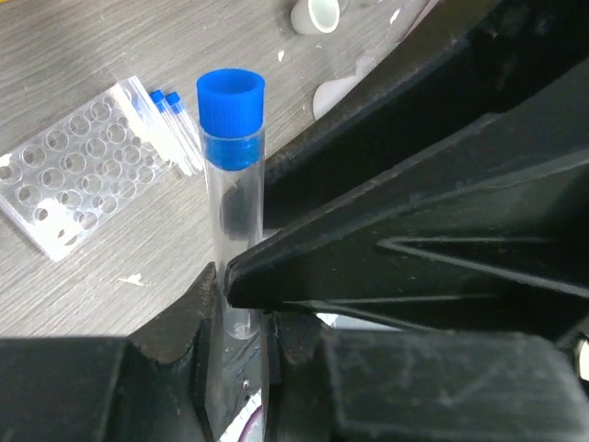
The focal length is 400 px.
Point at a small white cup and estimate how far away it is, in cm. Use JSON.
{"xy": [319, 25], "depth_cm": 41.7}
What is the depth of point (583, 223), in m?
0.084
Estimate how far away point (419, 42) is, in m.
0.095
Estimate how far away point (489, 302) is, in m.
0.101
